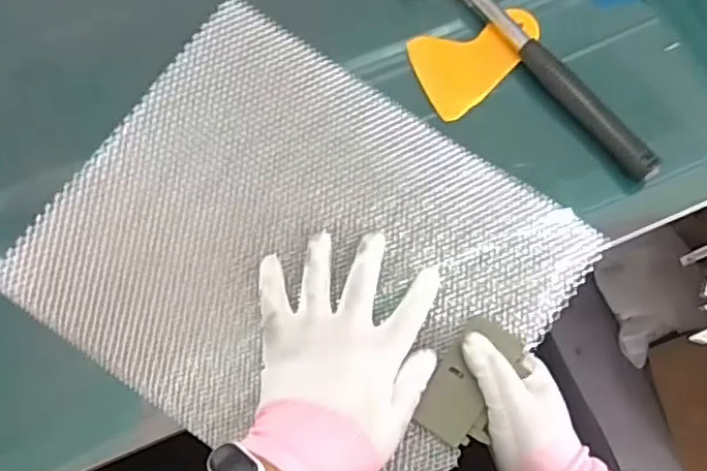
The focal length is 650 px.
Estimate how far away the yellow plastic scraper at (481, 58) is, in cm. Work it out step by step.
Endpoints: (411, 67), (540, 27)
Physical size ~ 10.3 cm
Size in the image = sqrt((540 - 411)**2 + (67 - 27)**2) = 135 px
Distance = focal length * physical size / size in the image = 650 * 10.3 / 135 = 49.6 cm
